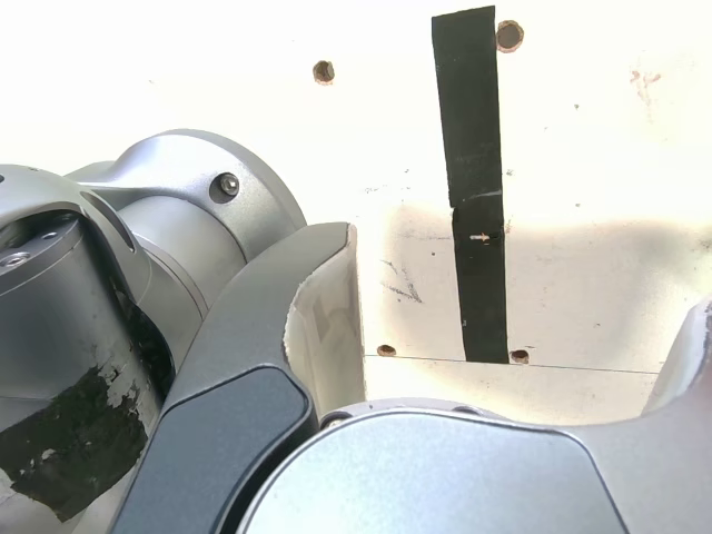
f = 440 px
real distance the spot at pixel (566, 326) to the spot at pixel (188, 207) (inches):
6.6
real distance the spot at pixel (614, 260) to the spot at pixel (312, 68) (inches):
5.3
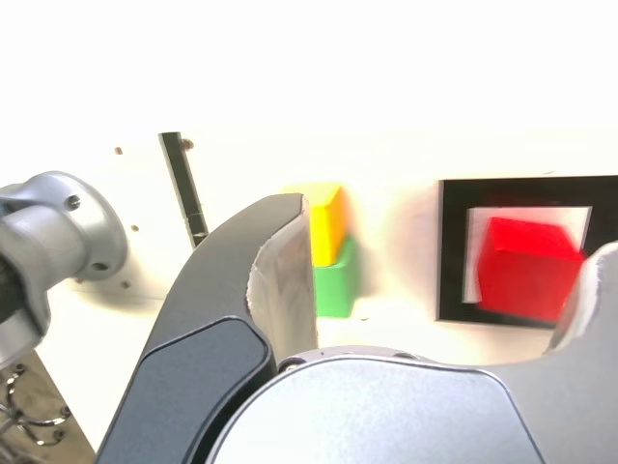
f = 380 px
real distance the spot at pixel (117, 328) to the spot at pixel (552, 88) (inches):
16.5
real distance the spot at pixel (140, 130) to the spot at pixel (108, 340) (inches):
10.0
